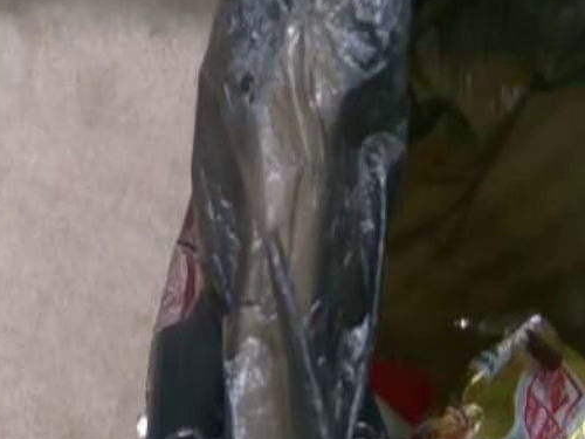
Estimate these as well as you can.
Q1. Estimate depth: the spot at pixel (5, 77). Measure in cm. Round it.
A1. 67 centimeters.

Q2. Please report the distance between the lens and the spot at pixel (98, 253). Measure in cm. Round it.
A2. 56 centimeters.

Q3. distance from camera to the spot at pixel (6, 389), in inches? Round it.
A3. 19 inches.

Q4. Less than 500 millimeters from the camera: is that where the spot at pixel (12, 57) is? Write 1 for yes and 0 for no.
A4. 0

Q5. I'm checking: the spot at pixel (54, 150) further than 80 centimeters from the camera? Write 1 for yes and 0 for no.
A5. 0

